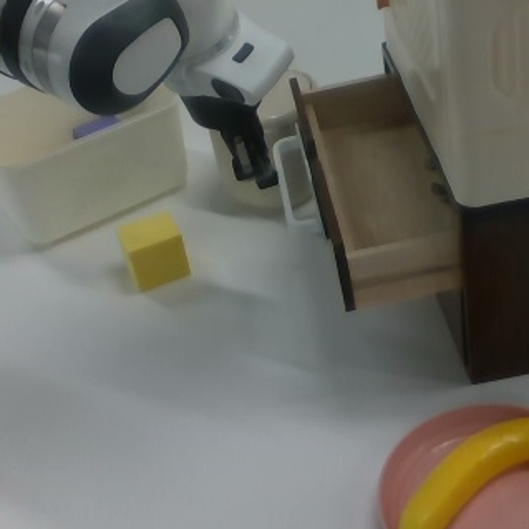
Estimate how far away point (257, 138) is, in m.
0.975
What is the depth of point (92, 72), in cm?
75.9
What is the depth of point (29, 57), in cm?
78.6
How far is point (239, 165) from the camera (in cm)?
95.9
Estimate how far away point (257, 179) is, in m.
1.025
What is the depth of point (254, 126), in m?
0.962
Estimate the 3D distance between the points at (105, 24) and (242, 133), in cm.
21.6
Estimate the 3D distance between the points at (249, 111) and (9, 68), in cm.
22.1
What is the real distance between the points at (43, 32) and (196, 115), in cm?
19.1
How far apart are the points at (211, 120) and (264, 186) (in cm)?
13.4
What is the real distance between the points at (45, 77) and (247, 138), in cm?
22.2
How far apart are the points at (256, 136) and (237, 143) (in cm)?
3.1
